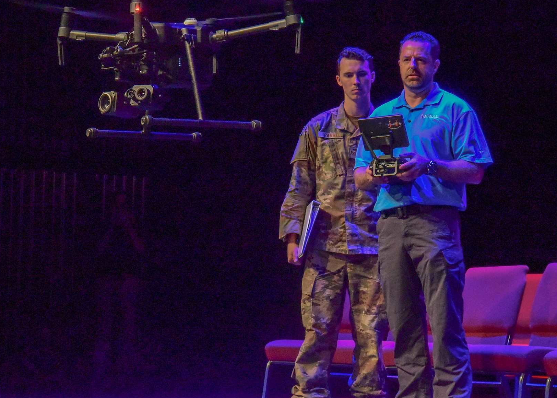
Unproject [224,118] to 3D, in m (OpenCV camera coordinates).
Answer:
(-0.37, -0.55, 11.10)

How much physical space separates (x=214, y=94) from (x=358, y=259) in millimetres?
5034

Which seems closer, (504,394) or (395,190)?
(395,190)

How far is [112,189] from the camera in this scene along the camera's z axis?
1102cm

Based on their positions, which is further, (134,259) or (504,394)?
(134,259)

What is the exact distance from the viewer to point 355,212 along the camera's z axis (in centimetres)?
641

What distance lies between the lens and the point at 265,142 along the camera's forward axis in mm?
11193

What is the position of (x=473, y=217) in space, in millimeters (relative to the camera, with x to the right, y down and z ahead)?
(1206, 116, 10049)

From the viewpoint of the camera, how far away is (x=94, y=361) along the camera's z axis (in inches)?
416

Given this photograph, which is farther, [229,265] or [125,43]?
[229,265]

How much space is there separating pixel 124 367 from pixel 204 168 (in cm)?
152

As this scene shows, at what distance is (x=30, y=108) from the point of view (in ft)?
34.1

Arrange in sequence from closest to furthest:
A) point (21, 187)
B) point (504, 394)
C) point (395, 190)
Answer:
point (395, 190) < point (504, 394) < point (21, 187)

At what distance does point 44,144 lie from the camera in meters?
10.5

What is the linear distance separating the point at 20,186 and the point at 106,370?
4.34ft

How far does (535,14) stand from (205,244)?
2.92m

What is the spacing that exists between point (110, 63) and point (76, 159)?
4.51m

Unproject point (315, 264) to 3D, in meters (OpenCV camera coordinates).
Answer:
(0.15, 0.26, 6.41)

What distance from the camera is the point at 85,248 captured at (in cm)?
1074

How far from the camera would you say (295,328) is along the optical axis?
10.9 meters

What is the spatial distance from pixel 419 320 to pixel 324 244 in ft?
3.50

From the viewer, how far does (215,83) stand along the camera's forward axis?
36.8 ft

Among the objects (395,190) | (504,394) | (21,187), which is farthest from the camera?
(21,187)
